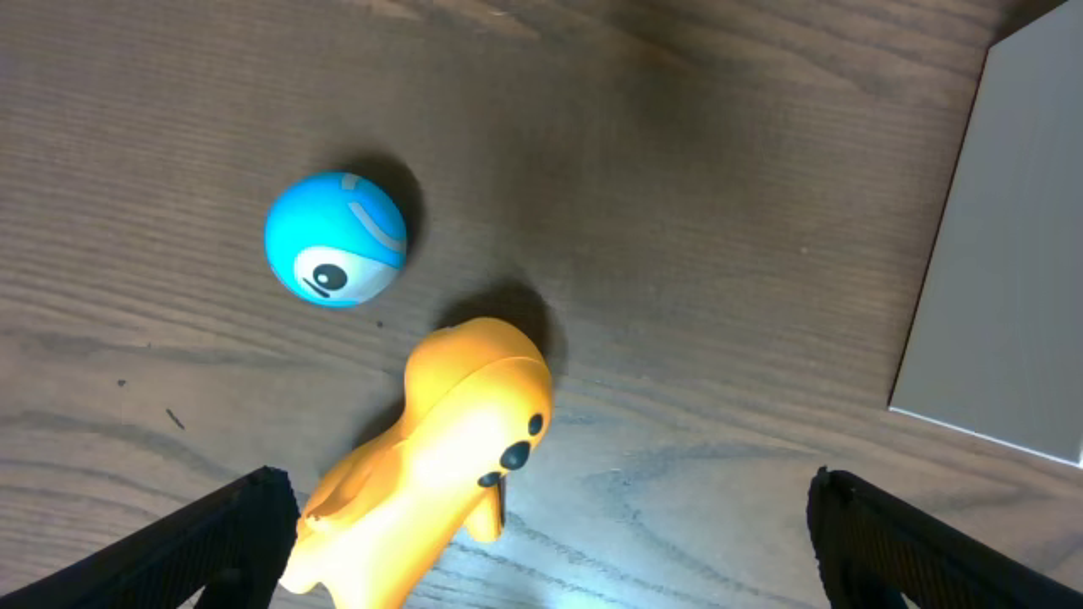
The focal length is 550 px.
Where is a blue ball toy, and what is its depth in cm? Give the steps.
Pixel: (335, 227)
Opposite edges: (287, 191), (384, 288)
Apparent size = √((384 - 287)² + (288 - 191)²) = 137 px
Physical size ≈ 5.5 cm
Distance = focal length · physical size / apparent size = 550 · 5.5 / 137 = 22.1 cm
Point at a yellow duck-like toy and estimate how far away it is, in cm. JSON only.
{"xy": [412, 489], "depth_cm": 21.0}
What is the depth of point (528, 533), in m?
0.274
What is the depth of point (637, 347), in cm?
27.3
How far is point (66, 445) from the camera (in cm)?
27.9
